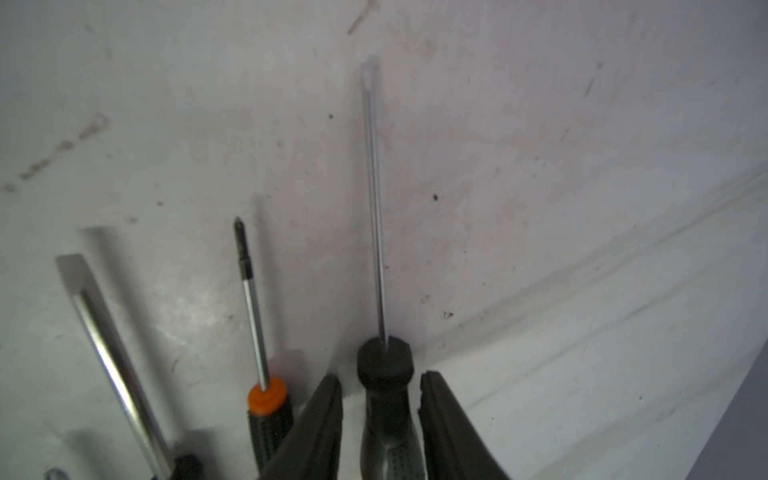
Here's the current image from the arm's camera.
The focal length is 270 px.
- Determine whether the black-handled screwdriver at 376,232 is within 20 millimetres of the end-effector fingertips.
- No
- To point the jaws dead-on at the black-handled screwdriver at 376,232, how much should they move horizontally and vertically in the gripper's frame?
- Left 2 millimetres, then up 53 millimetres
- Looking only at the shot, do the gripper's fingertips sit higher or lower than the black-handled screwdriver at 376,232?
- Lower
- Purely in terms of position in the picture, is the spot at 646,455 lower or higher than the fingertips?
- Lower
